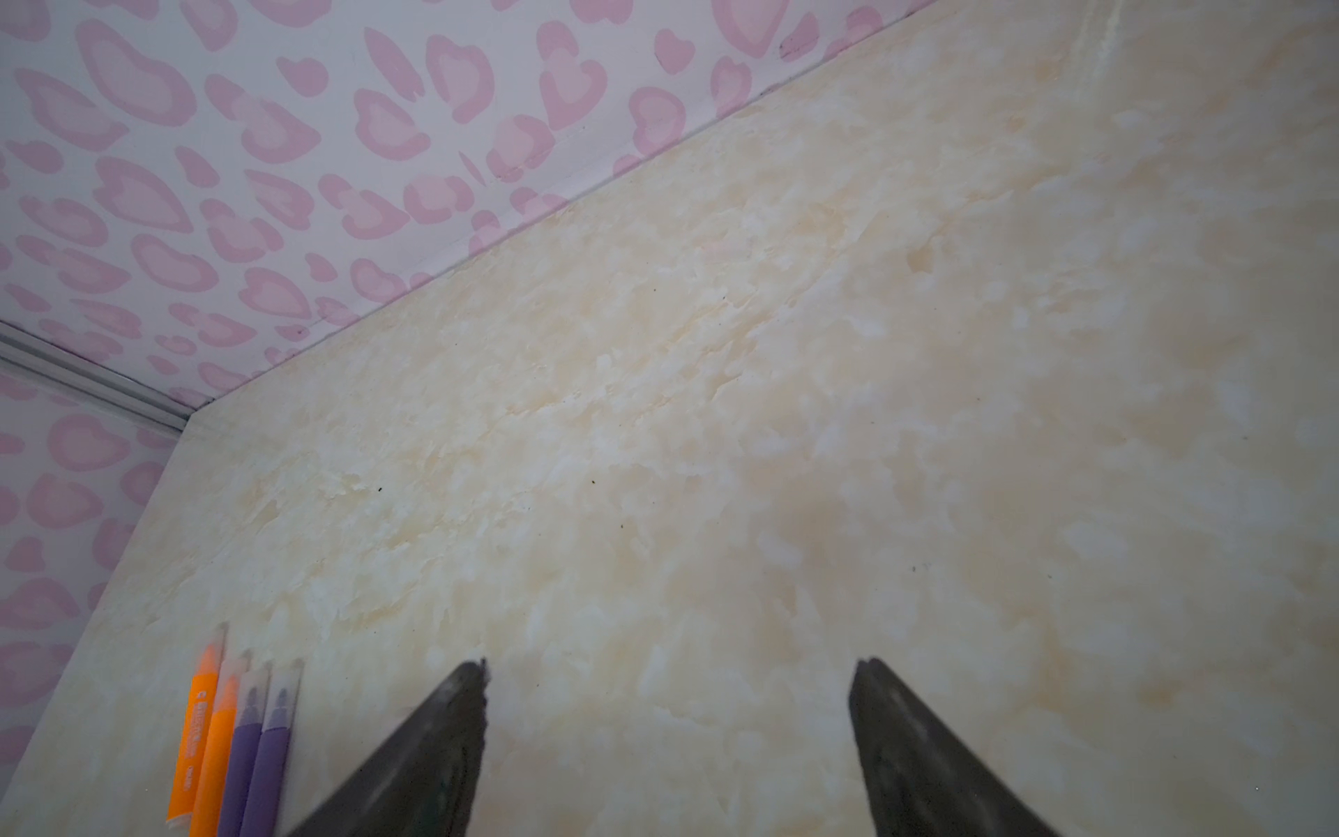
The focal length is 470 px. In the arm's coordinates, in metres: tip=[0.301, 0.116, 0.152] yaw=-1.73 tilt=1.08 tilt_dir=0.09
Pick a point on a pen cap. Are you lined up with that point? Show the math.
Pen cap: at (281, 704)
Where the gripper would land, going straight down: (804, 715)
Gap right in the image ~ -0.357 m
Gap up in the image ~ 0.007 m
Image right, in the arm's axes = (cos(yaw), sin(yaw)) = (cos(-1.73), sin(-1.73)) = (-0.159, -0.987)
Image up, in the arm's axes = (-sin(yaw), cos(yaw)) = (0.987, -0.159)
Move = gap right * image right + gap up * image up = -0.357 * (-0.159, -0.987) + 0.007 * (0.987, -0.159) = (0.064, 0.351) m
New position = tip + move = (0.301, 0.116) + (0.064, 0.351) = (0.365, 0.467) m
Length of the move = sqrt(0.064**2 + 0.351**2) = 0.357 m
Lined up (within 0.02 m)? 0.357 >= 0.02, so no
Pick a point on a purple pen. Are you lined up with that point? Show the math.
Purple pen: at (272, 751)
Where the gripper would land, going straight down: (804, 715)
Gap right in the image ~ -0.345 m
Gap up in the image ~ -0.019 m
Image right, in the arm's axes = (cos(yaw), sin(yaw)) = (cos(-1.73), sin(-1.73)) = (-0.159, -0.987)
Image up, in the arm's axes = (-sin(yaw), cos(yaw)) = (0.987, -0.159)
Move = gap right * image right + gap up * image up = -0.345 * (-0.159, -0.987) + (-0.019) * (0.987, -0.159) = (0.036, 0.344) m
New position = tip + move = (0.301, 0.116) + (0.036, 0.344) = (0.337, 0.460) m
Length of the move = sqrt(0.036**2 + 0.344**2) = 0.346 m
Lined up (within 0.02 m)? 0.346 >= 0.02, so no
